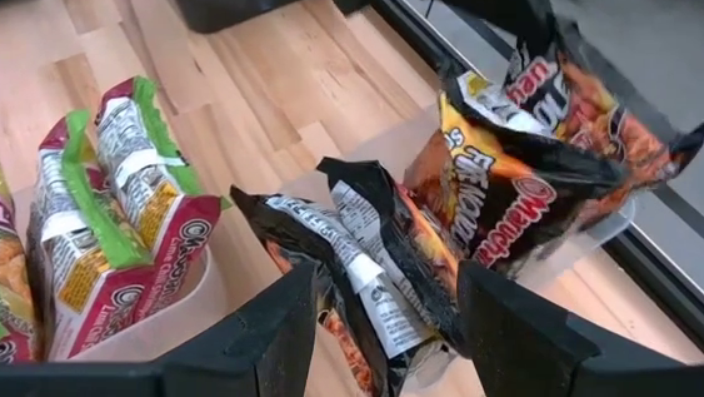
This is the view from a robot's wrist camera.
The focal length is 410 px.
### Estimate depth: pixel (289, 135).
It's roughly 0.366 m from the lens.

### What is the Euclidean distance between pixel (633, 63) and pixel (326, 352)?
Straight line: 1.972 m.

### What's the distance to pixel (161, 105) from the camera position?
Maybe 0.378 m.

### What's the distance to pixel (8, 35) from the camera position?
0.418 m.

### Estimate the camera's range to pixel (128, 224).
Close to 0.201 m.

